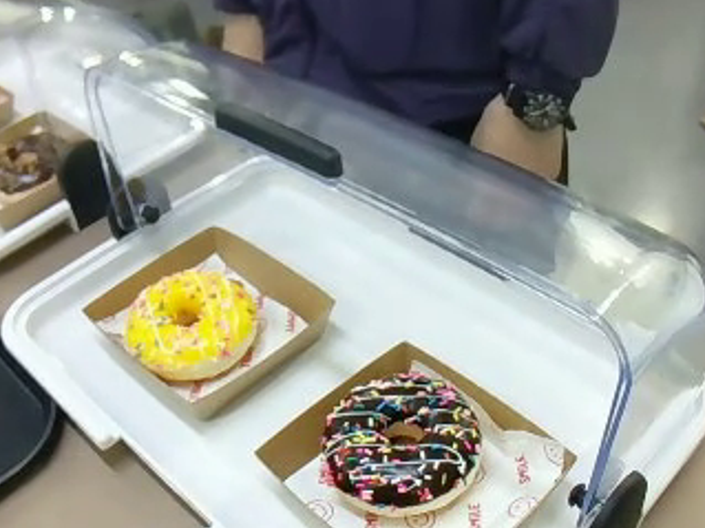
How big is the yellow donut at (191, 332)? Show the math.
True span ≈ 9.4 cm
Edge pixels: (127, 325), (257, 325)
Span in pixels = 257 - 127 = 130 px
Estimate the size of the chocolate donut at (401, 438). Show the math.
True span ≈ 9.1 cm
Edge pixels: (330, 469), (477, 420)
Span in pixels = √((477 - 330)² + (469 - 420)²) = 155 px
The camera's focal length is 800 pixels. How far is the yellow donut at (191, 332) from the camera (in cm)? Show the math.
Distance = focal length · true span / span in pixels = 800 · 9.4 / 130 = 57.8 cm
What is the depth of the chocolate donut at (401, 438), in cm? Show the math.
Distance = focal length · true span / span in pixels = 800 · 9.1 / 155 = 47.0 cm
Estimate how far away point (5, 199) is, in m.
0.735
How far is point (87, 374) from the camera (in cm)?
56.8
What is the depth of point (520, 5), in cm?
66.4
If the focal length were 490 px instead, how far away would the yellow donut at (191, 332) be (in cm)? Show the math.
Distance = focal length · true span / span in pixels = 490 · 9.4 / 130 = 35.4 cm
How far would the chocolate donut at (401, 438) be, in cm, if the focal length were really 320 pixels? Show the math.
Distance = focal length · true span / span in pixels = 320 · 9.1 / 155 = 18.8 cm
